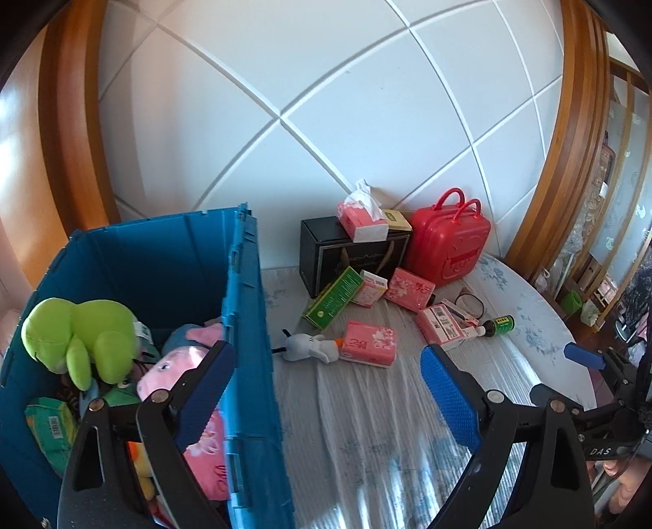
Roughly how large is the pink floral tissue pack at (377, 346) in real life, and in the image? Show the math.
Actual size ≈ 12.0 cm
Opposite edges: (343, 339), (396, 350)
Size in pixels = √((396 − 343)² + (350 − 339)²) = 54 px
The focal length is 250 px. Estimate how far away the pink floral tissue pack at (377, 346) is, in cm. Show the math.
Distance = focal length × actual size / size in pixels = 250 × 12.0 / 54 = 55.6 cm
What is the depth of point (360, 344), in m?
0.528
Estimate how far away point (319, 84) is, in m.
0.448
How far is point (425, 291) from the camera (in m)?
0.627
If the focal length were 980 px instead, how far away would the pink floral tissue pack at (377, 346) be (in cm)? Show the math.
Distance = focal length × actual size / size in pixels = 980 × 12.0 / 54 = 217.8 cm
